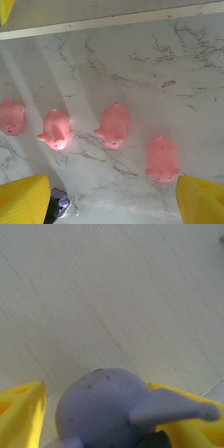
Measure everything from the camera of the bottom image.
how far is the hand from the purple figurine at (x=104, y=406) at the finger tips
3.2 centimeters

